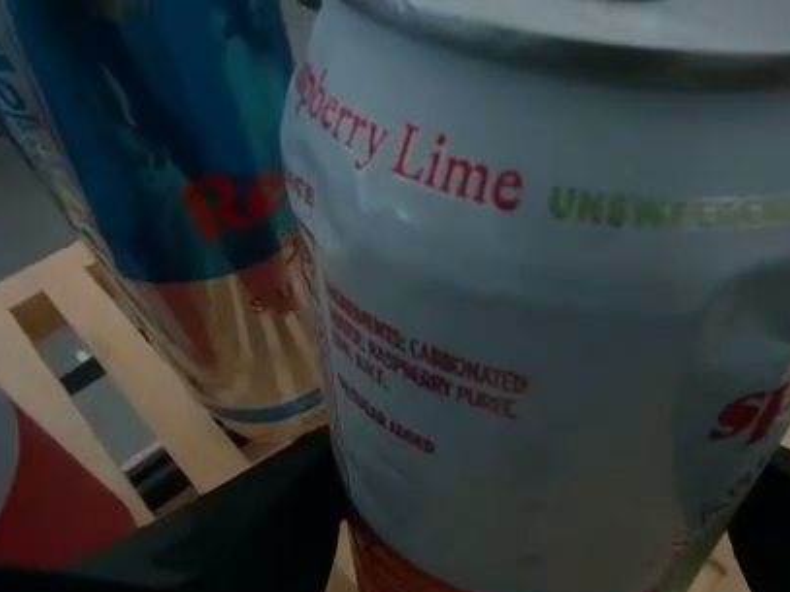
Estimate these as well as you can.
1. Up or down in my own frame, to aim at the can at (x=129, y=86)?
Up
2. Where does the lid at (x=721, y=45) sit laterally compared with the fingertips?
Right: 0.7 cm
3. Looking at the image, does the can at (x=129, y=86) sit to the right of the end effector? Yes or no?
No
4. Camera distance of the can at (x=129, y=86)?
9.3 cm
